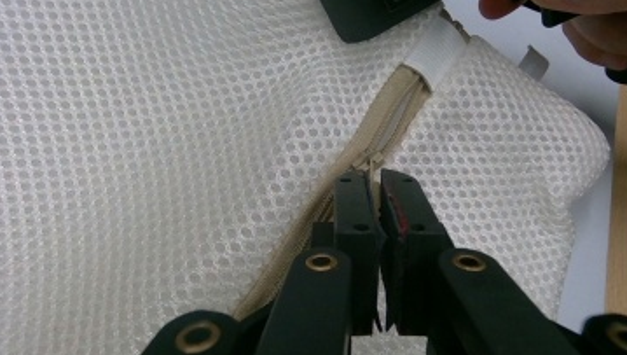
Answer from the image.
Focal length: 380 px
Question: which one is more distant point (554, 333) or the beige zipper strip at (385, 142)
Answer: The beige zipper strip at (385, 142), I'd say.

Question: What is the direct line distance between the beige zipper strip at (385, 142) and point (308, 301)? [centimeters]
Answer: 8.9 centimeters

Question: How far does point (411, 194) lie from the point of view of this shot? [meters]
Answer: About 0.091 meters from the camera.

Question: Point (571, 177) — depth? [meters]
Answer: About 0.144 meters from the camera.

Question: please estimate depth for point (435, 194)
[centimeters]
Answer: Depth: 13.5 centimeters.

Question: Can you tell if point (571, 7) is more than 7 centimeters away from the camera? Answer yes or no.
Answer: Yes.

